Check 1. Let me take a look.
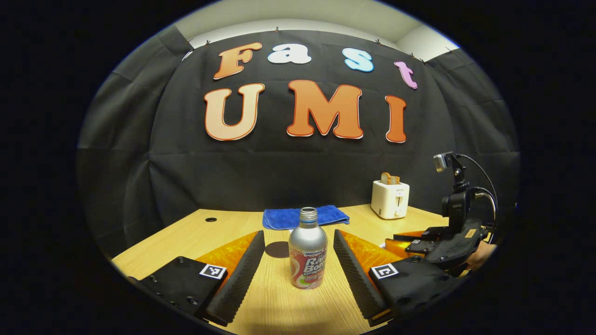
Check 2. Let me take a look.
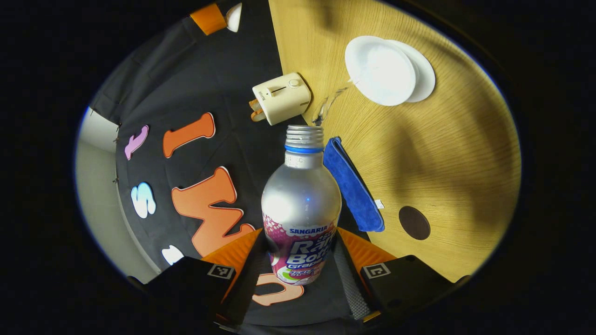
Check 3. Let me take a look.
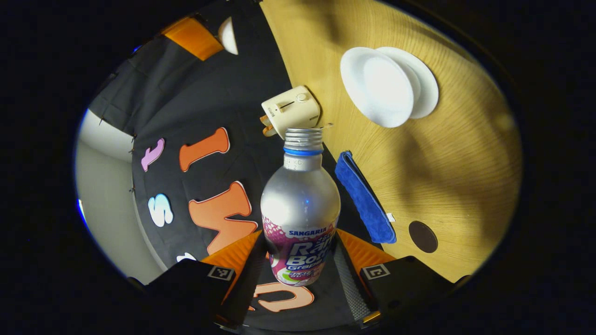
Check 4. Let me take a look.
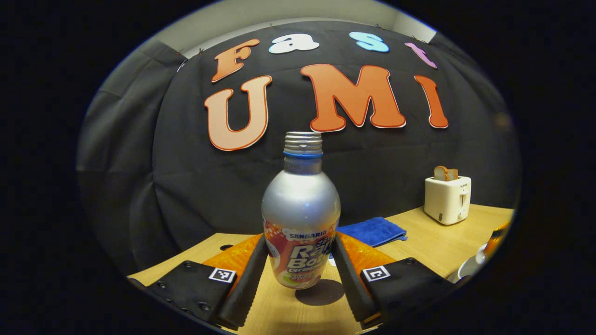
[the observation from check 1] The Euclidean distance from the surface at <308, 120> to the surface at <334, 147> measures seven inches.
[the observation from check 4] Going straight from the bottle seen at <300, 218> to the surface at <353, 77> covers twenty-one inches.
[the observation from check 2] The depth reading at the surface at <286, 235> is four inches.
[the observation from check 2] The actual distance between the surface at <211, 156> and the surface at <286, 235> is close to twenty-one inches.
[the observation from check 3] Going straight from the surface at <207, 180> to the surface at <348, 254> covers twenty-five inches.
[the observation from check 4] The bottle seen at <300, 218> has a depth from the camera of three inches.
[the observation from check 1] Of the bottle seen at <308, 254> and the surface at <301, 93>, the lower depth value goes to the bottle seen at <308, 254>.
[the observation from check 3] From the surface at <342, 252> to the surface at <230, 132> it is twenty-three inches.
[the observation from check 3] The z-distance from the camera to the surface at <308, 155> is three inches.
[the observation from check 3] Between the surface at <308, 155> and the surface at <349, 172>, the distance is thirteen inches.
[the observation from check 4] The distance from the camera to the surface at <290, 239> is three inches.
